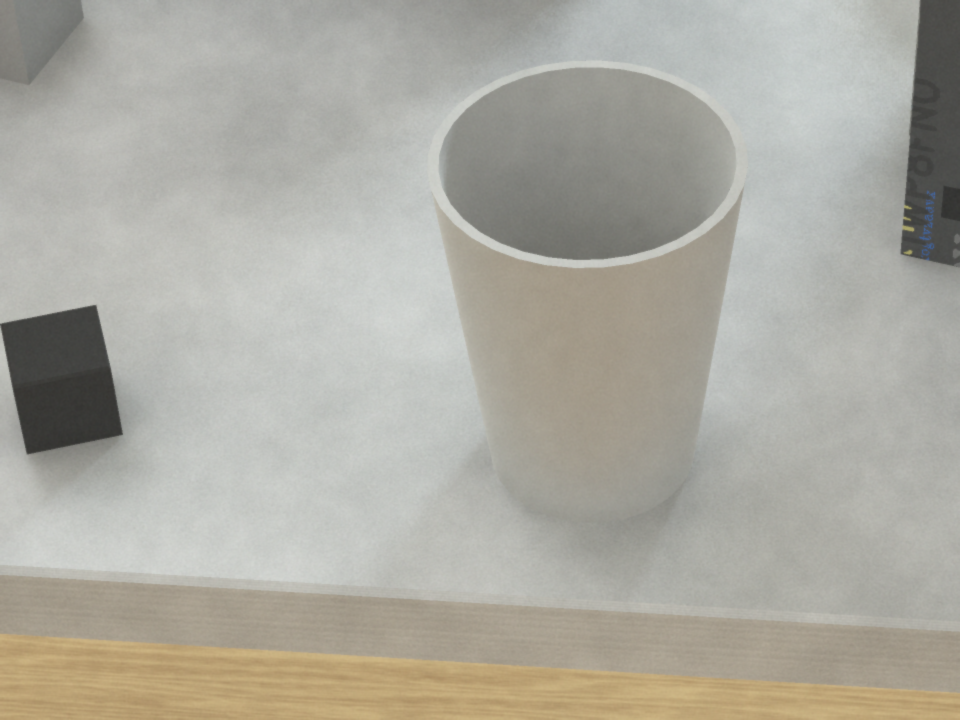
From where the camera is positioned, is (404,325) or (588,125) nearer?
(588,125)

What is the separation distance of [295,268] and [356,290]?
2.2 cm

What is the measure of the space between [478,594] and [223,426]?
10.2 centimetres

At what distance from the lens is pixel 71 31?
0.989m

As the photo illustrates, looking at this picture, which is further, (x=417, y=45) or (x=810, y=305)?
(x=417, y=45)

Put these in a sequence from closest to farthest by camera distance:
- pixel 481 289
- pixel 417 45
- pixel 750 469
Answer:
pixel 481 289
pixel 750 469
pixel 417 45

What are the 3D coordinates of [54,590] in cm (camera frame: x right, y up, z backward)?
(-12.1, -6.5, -81.6)

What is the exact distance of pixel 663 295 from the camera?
2.449ft

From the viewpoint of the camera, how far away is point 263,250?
0.905 m

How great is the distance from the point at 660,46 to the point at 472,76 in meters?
0.065

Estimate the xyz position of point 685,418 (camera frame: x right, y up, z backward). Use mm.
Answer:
(57, -16, -798)

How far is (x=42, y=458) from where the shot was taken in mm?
843

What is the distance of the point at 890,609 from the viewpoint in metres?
0.788

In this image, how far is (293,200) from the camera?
3.024 ft

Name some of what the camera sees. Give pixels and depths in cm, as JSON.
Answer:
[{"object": "cup", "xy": [589, 330], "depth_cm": 75.0}]

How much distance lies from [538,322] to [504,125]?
69 mm

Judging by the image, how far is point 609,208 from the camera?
81.7 cm

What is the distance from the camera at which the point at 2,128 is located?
954 mm
